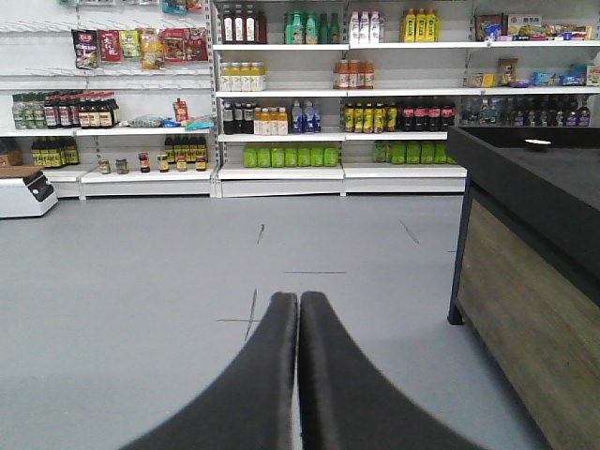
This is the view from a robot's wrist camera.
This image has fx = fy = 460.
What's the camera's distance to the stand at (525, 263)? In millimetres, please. 1221 millimetres.
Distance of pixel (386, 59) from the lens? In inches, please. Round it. 130 inches.
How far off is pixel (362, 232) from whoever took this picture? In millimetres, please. 2639 millimetres.
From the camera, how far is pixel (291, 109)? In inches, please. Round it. 132 inches.
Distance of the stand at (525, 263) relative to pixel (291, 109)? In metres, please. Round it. 2.39 metres.
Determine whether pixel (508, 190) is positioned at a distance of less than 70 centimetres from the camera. Nope.
